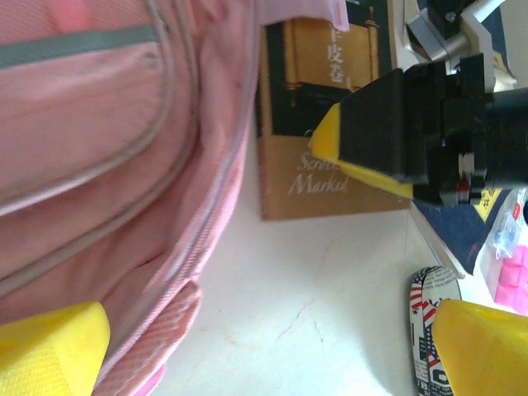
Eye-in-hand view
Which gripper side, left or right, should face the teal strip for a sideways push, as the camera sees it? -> left
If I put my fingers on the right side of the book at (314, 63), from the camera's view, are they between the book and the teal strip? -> no
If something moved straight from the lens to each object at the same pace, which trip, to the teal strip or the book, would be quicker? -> the teal strip
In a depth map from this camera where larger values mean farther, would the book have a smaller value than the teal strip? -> no
